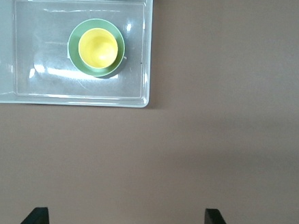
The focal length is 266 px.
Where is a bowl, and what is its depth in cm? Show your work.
Position in the image: (78, 37)
Endpoints: (69, 38), (123, 56)
Size in the image = sqrt((123 - 69)**2 + (56 - 38)**2) = 57 px
True size ~ 12.0 cm
Distance = focal length * true size / size in the image = 266 * 12.0 / 57 = 56.0 cm
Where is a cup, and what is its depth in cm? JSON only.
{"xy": [98, 48], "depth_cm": 56.5}
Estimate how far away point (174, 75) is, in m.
0.602
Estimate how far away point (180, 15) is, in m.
0.586
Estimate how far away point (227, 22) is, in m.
0.587
